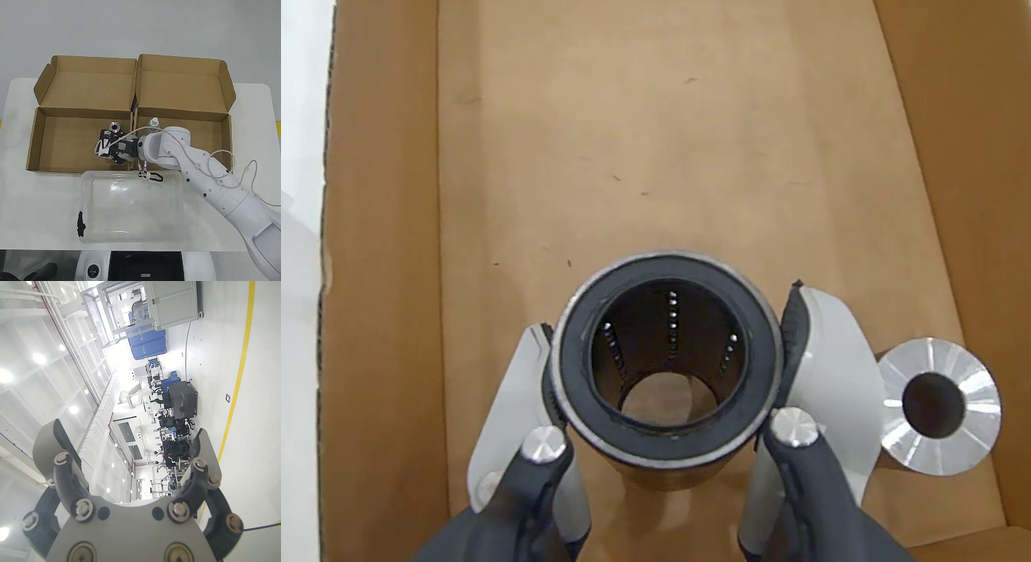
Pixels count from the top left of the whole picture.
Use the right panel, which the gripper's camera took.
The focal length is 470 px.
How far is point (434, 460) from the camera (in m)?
0.15
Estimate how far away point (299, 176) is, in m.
0.19
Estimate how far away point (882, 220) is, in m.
0.19
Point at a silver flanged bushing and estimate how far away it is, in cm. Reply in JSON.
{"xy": [937, 408], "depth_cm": 13.4}
